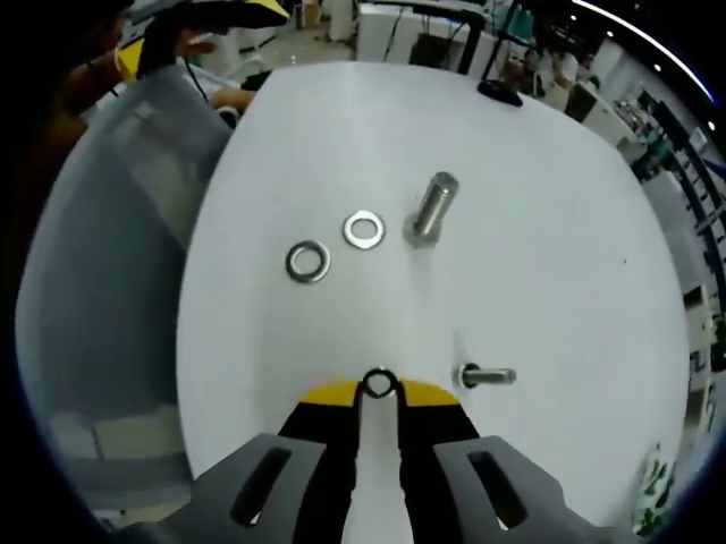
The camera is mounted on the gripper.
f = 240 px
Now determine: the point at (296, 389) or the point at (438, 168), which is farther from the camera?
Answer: My answer is the point at (438, 168).
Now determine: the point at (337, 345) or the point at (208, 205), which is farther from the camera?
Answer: My answer is the point at (208, 205).
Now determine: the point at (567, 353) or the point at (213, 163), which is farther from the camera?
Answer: My answer is the point at (213, 163).
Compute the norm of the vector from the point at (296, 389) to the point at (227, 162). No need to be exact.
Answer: Somewhere around 251 millimeters.
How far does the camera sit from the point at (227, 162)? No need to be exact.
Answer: That's 220 millimeters.
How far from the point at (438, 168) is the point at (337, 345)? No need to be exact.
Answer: I'd say 203 millimeters.
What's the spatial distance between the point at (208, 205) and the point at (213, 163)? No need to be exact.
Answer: 91 millimeters
